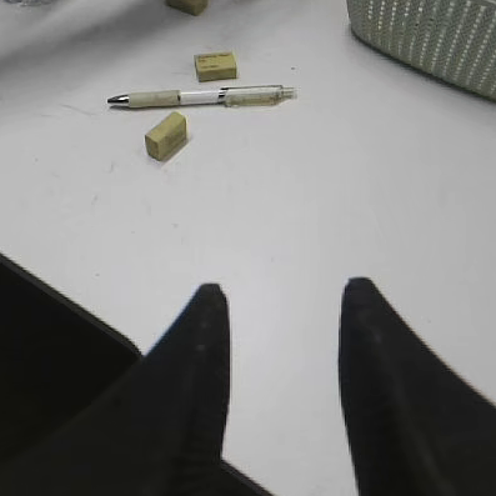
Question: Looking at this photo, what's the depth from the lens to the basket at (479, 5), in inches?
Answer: Looks like 17.6 in.

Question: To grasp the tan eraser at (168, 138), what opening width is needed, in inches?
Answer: About 1.3 in, judging by the image.

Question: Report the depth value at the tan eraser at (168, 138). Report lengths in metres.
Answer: Approximately 0.435 m.

